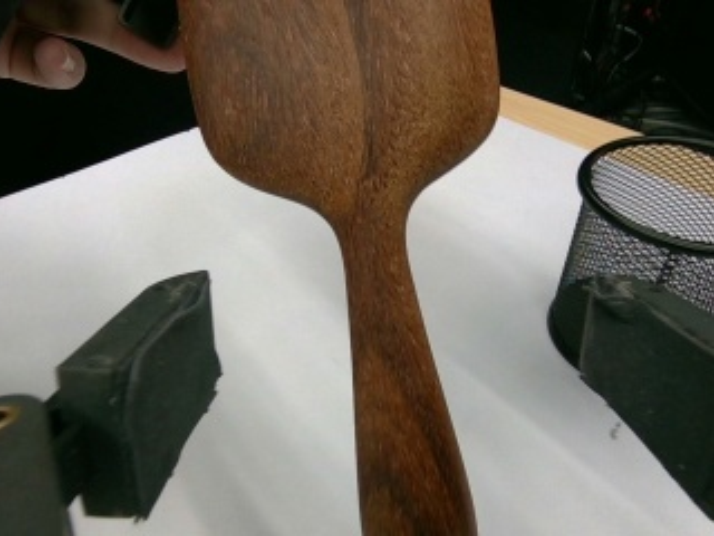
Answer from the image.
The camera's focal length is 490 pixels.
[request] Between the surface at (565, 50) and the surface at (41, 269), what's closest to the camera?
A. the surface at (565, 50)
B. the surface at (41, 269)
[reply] B
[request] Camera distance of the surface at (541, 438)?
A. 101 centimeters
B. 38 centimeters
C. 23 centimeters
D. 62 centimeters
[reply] C
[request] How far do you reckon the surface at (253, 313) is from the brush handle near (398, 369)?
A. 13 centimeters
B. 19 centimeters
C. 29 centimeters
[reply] B
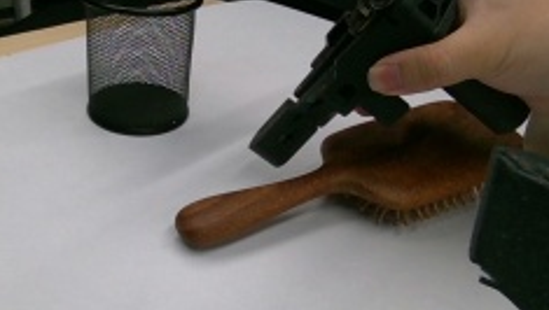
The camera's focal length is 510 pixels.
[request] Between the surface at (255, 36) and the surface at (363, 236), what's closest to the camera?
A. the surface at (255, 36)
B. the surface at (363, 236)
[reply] B
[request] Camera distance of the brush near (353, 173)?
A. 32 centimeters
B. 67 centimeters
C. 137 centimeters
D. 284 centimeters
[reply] A
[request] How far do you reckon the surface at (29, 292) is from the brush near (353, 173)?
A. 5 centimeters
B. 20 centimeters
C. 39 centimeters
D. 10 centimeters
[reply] B
